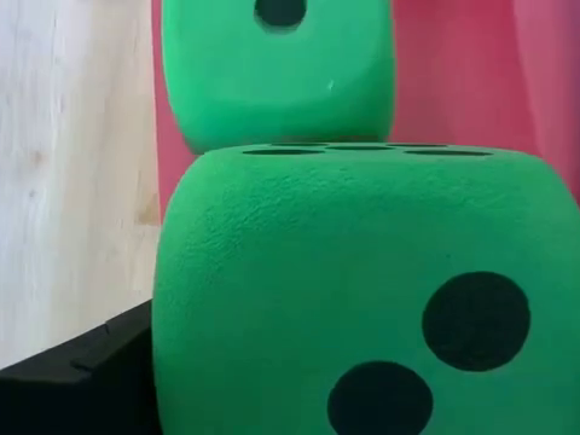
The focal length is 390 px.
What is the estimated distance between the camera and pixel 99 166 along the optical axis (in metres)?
0.208

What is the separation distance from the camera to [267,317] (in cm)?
6.1

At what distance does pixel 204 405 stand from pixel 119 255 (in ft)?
0.507

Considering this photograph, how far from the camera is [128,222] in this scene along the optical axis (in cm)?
20.3

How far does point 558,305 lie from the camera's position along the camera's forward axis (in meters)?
0.057

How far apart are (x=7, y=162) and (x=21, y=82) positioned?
0.043 m

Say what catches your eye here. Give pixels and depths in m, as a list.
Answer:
- bright green die (375, 290): 0.059 m

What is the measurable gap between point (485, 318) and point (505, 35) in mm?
203

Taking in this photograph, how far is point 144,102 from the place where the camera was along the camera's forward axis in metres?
0.211

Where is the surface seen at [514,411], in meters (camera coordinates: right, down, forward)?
(0.036, 0.031, 0.059)

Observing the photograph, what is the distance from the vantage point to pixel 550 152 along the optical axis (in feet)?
0.617

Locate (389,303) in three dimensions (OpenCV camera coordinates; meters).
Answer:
(0.015, 0.013, 0.059)

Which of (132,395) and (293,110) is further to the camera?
(293,110)

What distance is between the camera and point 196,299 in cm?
6.2

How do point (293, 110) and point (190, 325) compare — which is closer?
point (190, 325)

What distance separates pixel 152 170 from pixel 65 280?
2.69 inches

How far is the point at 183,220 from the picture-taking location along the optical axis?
6.5cm

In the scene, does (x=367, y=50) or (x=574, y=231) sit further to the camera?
(x=367, y=50)
